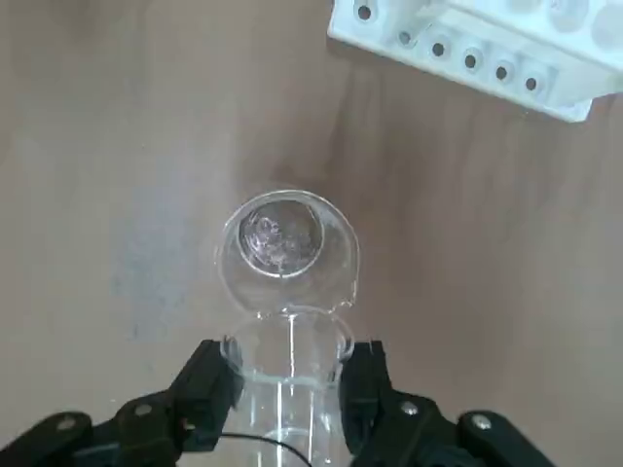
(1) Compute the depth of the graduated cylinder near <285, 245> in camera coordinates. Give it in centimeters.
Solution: around 29.8cm
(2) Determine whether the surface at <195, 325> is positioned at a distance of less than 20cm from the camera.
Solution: no
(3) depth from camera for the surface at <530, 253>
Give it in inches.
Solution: around 13.0in
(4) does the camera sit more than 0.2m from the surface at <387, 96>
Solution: yes
